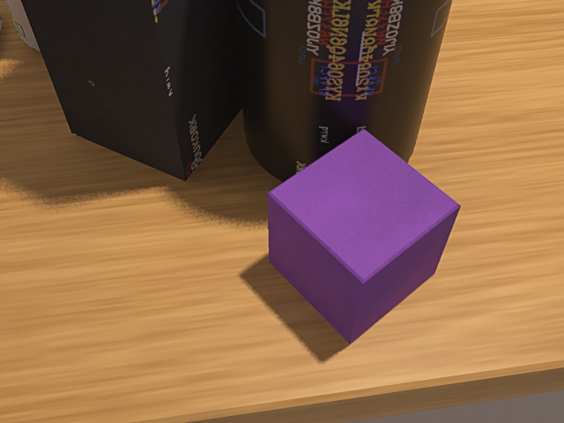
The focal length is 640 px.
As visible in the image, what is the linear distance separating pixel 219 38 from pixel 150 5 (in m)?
0.05

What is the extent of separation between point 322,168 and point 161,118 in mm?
69

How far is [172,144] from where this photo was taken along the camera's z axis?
10.04 inches

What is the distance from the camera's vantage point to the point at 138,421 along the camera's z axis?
21.3 centimetres

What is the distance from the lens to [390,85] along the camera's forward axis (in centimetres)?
21.7

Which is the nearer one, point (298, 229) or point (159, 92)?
point (298, 229)

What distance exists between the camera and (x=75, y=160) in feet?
0.92

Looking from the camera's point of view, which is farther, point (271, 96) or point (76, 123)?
point (76, 123)

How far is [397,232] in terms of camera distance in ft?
0.67

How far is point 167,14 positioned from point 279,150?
68mm

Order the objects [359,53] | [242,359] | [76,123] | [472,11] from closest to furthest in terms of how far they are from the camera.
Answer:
[359,53] → [242,359] → [76,123] → [472,11]

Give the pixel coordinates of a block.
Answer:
(358, 232)

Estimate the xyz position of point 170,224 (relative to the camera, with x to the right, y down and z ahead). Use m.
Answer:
(-0.045, 0.005, 0.260)

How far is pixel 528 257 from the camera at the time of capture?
0.823 ft

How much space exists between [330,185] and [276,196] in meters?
0.02

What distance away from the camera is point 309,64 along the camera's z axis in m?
0.21

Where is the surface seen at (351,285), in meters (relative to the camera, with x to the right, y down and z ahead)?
(0.022, 0.023, 0.200)

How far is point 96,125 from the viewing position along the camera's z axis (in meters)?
0.27
